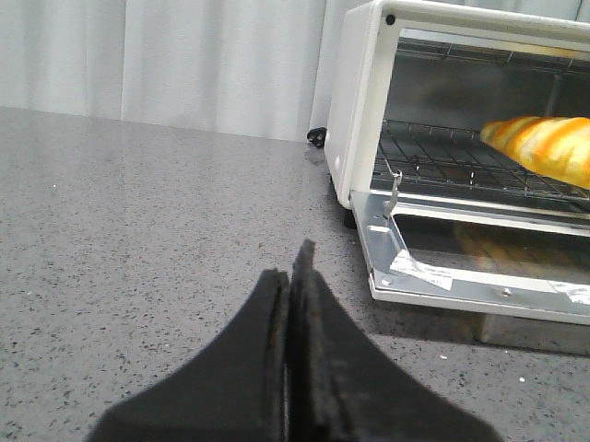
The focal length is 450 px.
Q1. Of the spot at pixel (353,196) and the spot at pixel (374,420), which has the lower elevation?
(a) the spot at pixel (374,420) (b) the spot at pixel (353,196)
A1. b

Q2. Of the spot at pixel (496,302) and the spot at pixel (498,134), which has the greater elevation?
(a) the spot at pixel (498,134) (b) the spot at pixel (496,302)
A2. a

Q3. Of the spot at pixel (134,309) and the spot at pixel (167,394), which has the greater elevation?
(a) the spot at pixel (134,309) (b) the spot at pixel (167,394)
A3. b

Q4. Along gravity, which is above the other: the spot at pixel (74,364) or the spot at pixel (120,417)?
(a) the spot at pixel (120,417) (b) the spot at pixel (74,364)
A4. a

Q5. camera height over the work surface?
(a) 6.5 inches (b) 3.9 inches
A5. a

